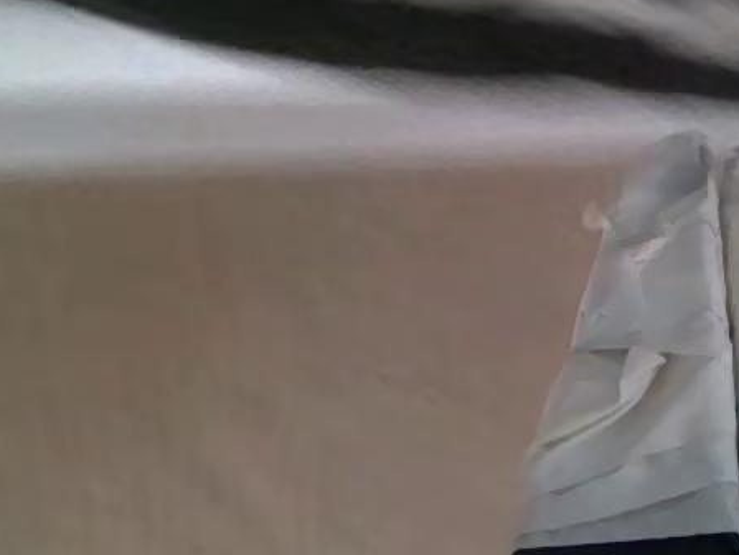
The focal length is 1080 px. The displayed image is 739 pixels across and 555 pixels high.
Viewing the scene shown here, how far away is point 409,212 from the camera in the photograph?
0.303 meters

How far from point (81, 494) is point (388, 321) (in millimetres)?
88

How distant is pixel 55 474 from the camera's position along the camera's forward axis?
296 mm

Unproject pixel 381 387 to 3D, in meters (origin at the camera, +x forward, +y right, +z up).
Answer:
(0.308, 0.005, -0.030)

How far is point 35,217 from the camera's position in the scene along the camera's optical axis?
287mm

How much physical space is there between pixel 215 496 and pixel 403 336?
0.065m

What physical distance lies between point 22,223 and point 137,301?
0.107 ft

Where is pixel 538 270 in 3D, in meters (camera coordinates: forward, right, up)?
(0.312, 0.050, 0.002)

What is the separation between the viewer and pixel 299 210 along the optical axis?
29.8 centimetres

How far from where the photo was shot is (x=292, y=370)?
0.303 metres

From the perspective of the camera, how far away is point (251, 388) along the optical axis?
302mm

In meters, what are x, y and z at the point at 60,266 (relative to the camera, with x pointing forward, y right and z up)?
(0.289, -0.074, 0.003)

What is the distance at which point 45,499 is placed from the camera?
29.6 centimetres

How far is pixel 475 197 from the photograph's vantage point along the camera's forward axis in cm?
30.6

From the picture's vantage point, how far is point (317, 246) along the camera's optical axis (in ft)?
0.983
